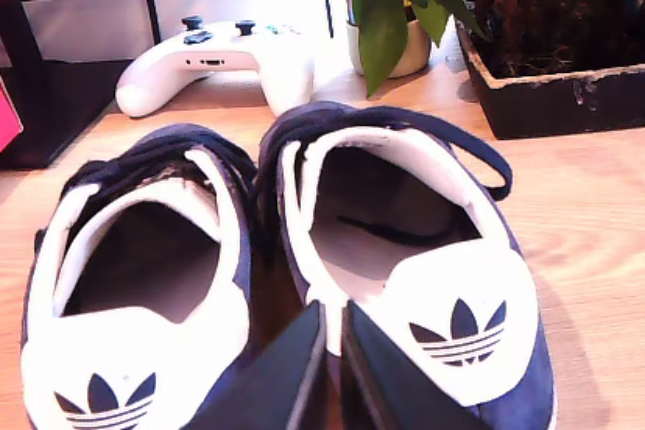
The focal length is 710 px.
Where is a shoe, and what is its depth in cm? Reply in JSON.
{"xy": [136, 327], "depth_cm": 20.4}
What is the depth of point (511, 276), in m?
0.206
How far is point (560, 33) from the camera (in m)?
0.485
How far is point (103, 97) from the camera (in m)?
0.584
